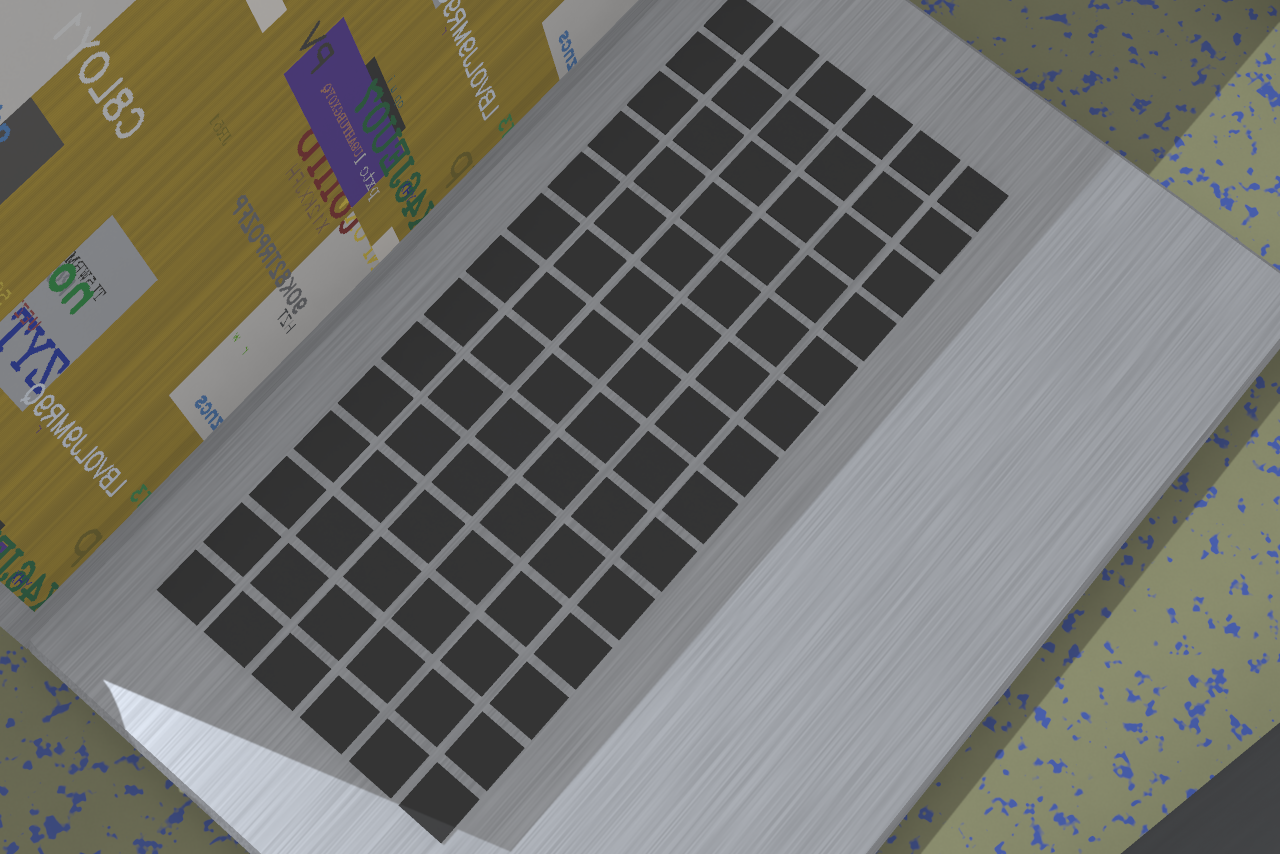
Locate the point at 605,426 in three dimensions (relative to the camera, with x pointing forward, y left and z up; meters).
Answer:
(0.590, 0.010, 0.000)

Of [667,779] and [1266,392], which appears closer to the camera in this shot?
[667,779]

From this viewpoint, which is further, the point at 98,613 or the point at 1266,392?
the point at 1266,392

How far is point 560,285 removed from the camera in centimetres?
60.4

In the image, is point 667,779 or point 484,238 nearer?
point 667,779

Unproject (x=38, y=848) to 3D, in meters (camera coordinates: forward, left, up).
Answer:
(0.559, 0.170, -0.119)

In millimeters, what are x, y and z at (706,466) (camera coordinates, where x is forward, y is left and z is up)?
(587, -20, -12)

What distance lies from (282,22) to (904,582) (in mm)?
236

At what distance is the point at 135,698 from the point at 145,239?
13.6cm

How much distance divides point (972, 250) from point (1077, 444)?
69mm

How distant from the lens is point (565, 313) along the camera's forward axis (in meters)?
0.601

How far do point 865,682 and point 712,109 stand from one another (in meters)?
0.189

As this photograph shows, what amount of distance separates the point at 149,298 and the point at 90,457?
5.0cm

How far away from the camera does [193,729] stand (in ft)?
1.832

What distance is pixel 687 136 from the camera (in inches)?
24.48

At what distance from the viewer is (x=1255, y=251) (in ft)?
2.056

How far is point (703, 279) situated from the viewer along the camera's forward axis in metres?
0.606

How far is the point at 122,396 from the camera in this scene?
0.538 metres

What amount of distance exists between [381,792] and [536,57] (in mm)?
224

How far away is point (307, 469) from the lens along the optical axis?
1.918ft

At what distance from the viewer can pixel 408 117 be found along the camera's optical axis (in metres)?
0.569
